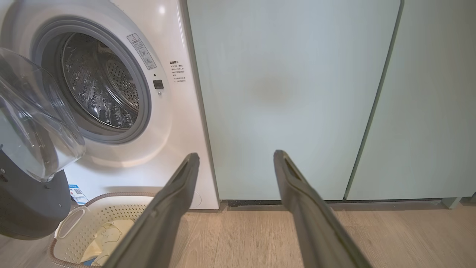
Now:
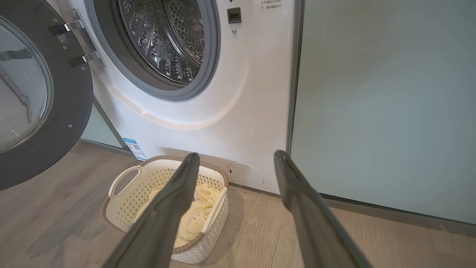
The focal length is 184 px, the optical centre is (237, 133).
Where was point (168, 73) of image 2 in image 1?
[108, 120]
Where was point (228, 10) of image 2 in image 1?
[153, 81]
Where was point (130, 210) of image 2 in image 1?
[76, 250]
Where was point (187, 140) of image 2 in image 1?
[130, 176]
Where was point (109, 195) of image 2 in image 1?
[55, 237]
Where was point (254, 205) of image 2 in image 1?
[196, 223]
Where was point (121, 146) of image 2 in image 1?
hidden
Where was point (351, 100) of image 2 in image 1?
[241, 131]
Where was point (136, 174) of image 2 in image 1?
[81, 214]
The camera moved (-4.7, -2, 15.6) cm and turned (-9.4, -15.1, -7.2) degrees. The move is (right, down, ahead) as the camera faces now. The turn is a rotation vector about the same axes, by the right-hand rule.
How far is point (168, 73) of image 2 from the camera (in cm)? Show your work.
Same point in image 1: (108, 120)
Lens distortion: small
Corrected for the turn = (108, 120) rotated by (9.4, 15.1, 7.2) degrees = (172, 81)
Parallax in y = 81 - 73 = 8 px, too small to triangulate
Depth: about 49.6 cm
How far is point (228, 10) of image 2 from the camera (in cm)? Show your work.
Same point in image 1: (153, 81)
Lens distortion: small
Corrected for the turn = (153, 81) rotated by (9.4, 15.1, 7.2) degrees = (212, 45)
Parallax in y = 45 - 10 = 35 px
Pixels from centre = 45 - 133 = -88 px
Depth = (focal length * move down - pixels from centre * move ahead) / parallax = (184 * (-2) - (-88) * 15.6) / 35 = (-368 - (-1372.8)) / 35 = 1004.8 / 35 = 28.7 cm
